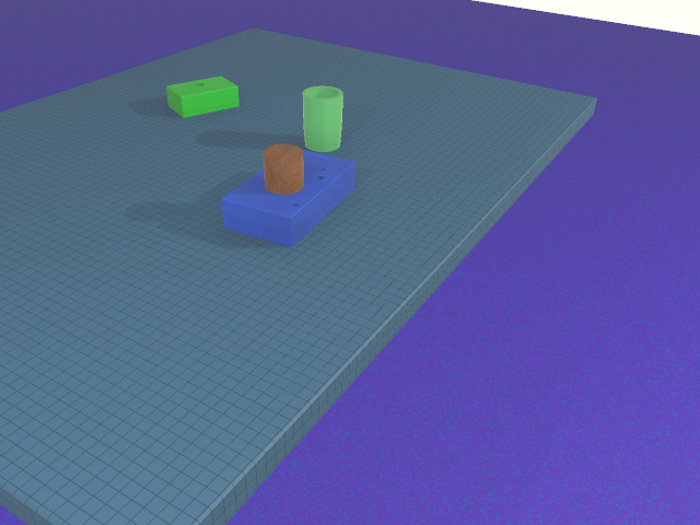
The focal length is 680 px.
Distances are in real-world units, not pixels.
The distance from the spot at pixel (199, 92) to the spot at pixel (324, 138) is 22.7 centimeters.
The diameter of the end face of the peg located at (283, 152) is 4.2 centimeters.
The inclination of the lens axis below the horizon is 33 degrees.
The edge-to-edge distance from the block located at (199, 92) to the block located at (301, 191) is 24.3 centimeters.
